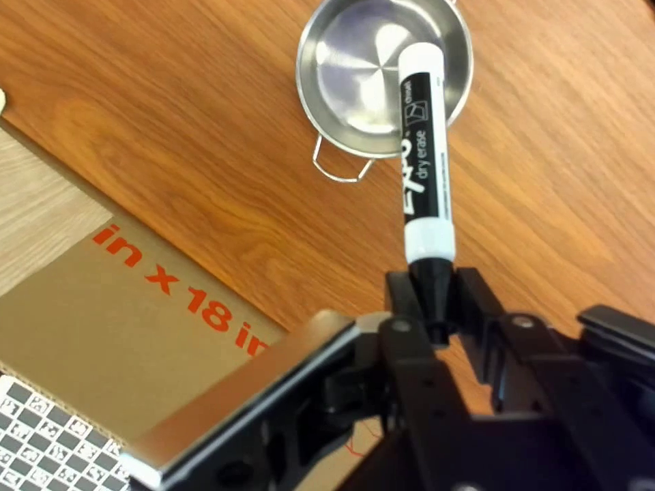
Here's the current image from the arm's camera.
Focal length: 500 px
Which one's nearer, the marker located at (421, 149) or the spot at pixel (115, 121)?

the marker located at (421, 149)

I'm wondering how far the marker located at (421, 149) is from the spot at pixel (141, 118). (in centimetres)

approximately 25.3 centimetres

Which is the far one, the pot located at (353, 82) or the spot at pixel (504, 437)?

the pot located at (353, 82)

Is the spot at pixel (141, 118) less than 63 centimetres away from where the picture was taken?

yes

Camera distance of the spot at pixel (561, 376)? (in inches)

approximately 3.8 inches

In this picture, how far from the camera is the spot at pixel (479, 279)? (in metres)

approximately 0.158 metres

